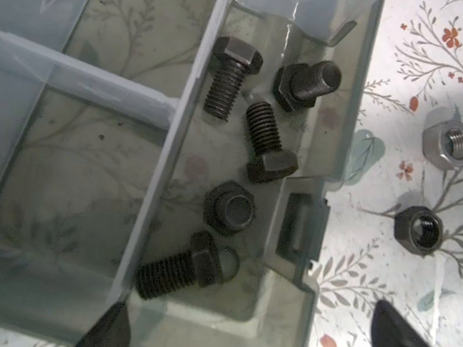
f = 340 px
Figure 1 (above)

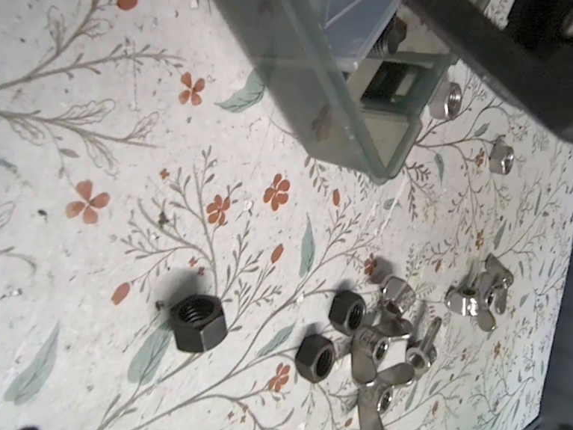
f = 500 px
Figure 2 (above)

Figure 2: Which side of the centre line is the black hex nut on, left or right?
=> Left.
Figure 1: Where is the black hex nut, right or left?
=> Right.
